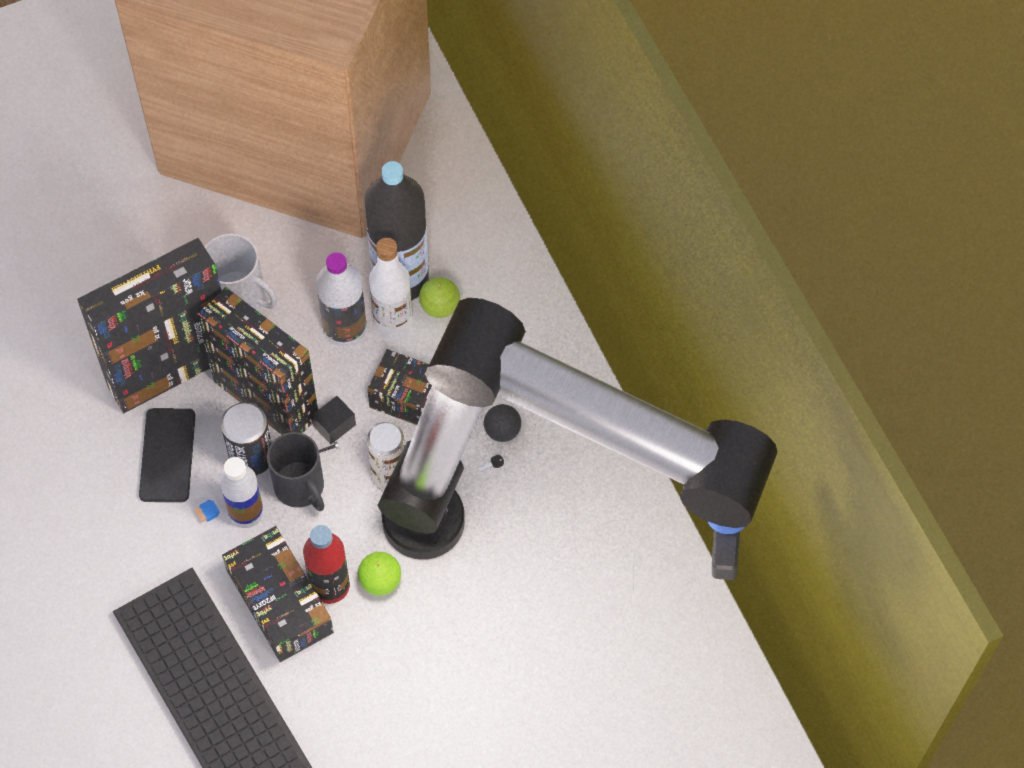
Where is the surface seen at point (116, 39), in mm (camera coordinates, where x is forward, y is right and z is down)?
(3627, -652, -568)

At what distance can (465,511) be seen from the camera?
3.25m

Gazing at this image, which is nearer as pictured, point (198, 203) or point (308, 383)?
point (308, 383)

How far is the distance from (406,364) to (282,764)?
2.046ft

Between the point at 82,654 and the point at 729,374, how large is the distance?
1.00 metres

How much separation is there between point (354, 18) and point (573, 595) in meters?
0.88

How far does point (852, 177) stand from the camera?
4.47 meters

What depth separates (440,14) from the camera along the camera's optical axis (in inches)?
154.76

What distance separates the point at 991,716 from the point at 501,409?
125.2 centimetres

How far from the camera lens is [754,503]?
8.754ft

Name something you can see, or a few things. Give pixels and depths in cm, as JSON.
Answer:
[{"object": "block", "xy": [333, 420], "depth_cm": 327.0}]

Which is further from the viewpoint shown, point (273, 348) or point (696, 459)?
point (273, 348)

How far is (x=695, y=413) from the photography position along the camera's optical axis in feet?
10.99

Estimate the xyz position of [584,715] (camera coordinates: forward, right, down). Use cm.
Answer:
(310.6, 10.2, 46.8)

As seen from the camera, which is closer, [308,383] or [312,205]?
[308,383]

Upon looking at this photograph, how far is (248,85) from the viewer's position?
10.420 feet

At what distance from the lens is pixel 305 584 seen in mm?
3126

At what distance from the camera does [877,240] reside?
4.41 meters
